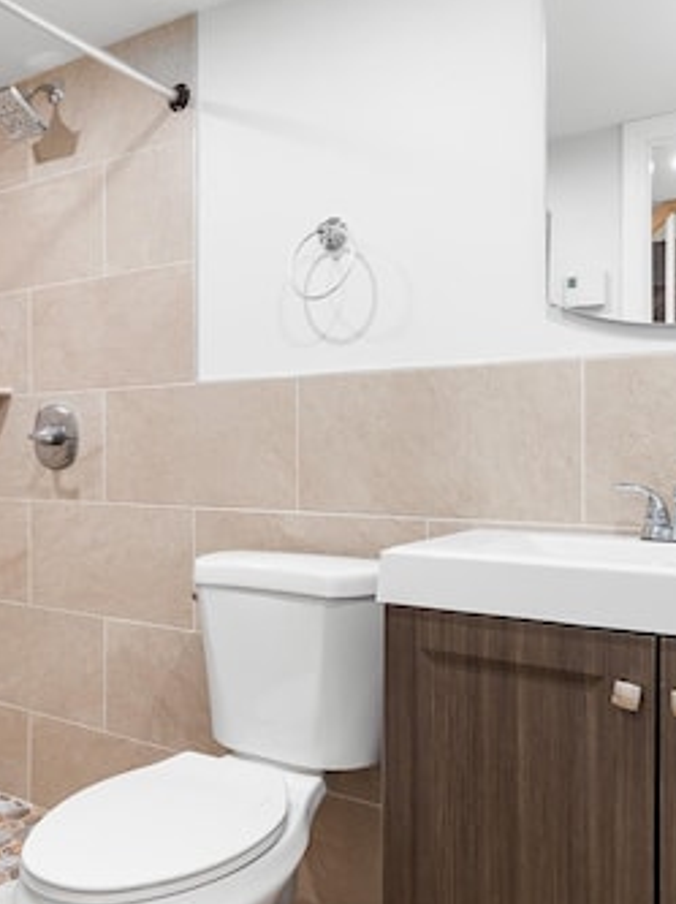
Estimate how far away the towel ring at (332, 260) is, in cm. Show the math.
Opposite edges: (292, 289), (371, 264)
Physical size ~ 18.5 cm
Size in the image = sqrt((371 - 292)**2 + (289 - 264)**2) = 83 px
Focal length ~ 840 px
Depth = focal length * physical size / size in the image = 840 * 18.5 / 83 = 187.2 cm
